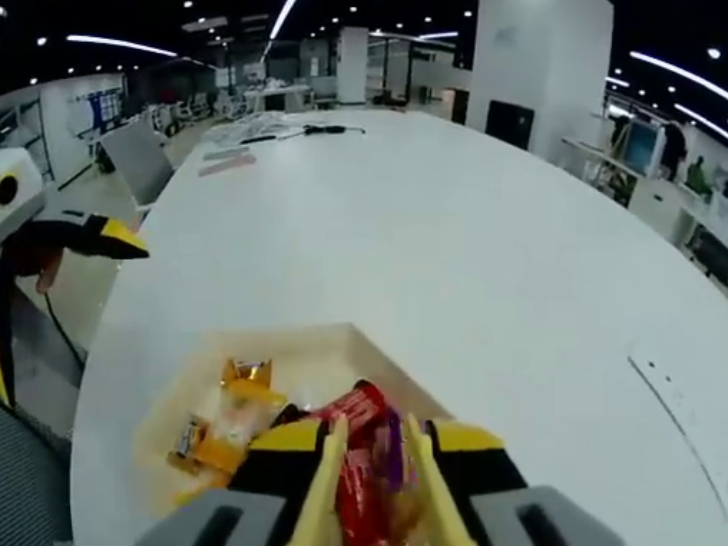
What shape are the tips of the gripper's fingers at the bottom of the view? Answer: They are long and narrow.
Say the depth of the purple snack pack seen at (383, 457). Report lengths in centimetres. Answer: Somewhere near 16.2 cm.
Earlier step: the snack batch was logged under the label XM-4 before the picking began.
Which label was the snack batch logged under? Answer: The snack batch was logged under the label XM-4.
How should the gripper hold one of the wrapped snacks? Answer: Gently, without crushing it
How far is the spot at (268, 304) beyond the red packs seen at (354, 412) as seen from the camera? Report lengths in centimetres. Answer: I'd say 11.2 cm.
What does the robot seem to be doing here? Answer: Picking up wrapped snacks
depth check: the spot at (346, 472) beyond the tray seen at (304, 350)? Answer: no
